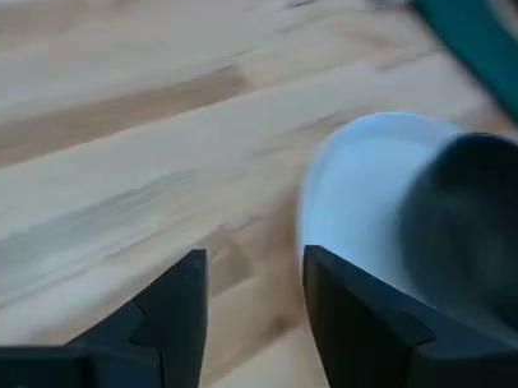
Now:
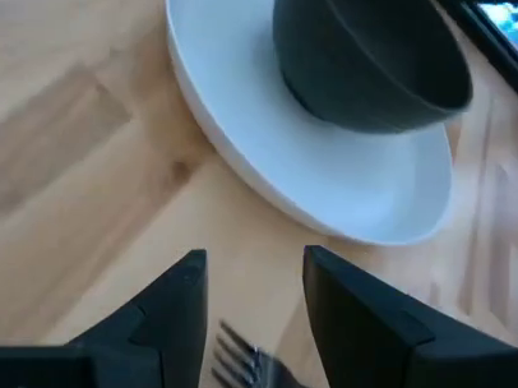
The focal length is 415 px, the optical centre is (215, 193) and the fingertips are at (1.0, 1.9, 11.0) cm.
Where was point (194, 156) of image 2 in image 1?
[296, 315]
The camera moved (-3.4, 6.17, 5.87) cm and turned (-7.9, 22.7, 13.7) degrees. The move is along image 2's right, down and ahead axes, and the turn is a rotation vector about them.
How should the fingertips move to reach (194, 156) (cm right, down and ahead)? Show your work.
In image 1: (296, 315)
Lens distortion: small
With the camera's turn undone = (296, 315) rotated by (7.9, -22.7, -13.7) degrees = (150, 252)
Parallax in y = 252 - 156 = 96 px
Pixels from centre = 252 - 193 = 59 px
Depth = (focal length × move down - pixels from centre × move ahead) / parallax = (415 × 6.17 - 59 × 5.87) / 96 = (2560.55 - 346.33) / 96 = 2214.22 / 96 = 23.1 cm
Right of the camera = (x - centre x) × depth / focal length = (194 - 215) × 23.1 / 415 = -1.2 cm
Down from the camera = (y - centre y) × depth / focal length = (156 - 193) × 23.1 / 415 = -2.1 cm
From the fingertips = (right, down, depth) - fingertips = (-1.2, -2.1, 23.1) - (1.0, 1.9, 11.0) = (-2.2, -4.0, 12.1) cm
Would the fingertips close on that exact spot? no
